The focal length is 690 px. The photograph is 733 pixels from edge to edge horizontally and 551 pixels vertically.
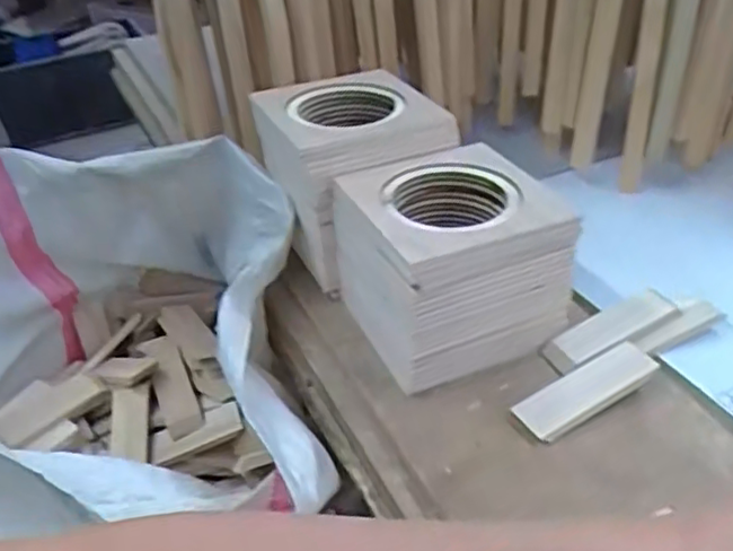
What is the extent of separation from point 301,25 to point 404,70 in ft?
0.632

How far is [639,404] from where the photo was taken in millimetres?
443

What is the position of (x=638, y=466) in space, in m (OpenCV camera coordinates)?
(0.161, 0.113, 0.409)

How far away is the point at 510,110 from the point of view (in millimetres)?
756

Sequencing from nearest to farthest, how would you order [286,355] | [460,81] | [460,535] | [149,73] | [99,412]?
[460,535] < [286,355] < [99,412] < [460,81] < [149,73]

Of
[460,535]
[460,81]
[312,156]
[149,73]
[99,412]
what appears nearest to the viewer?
[460,535]

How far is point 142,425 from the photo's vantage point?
632 millimetres

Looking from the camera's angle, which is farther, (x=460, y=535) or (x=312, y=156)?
(x=312, y=156)

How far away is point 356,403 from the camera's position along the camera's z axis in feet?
1.527

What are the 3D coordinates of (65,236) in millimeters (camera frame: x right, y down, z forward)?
(-282, -36, 650)

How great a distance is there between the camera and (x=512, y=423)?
44.3 centimetres

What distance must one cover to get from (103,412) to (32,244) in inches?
6.61

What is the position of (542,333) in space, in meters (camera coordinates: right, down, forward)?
(0.124, 0.041, 0.487)

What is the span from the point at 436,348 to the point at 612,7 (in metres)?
0.345

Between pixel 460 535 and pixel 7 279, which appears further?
pixel 7 279

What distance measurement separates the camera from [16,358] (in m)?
0.650

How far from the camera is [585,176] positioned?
677 mm

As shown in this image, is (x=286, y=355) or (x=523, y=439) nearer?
(x=523, y=439)

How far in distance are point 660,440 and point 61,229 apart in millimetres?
531

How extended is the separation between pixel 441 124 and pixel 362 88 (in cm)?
11.9

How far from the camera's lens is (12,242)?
0.617m

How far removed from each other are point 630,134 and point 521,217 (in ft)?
0.876

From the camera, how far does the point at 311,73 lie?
62.2cm
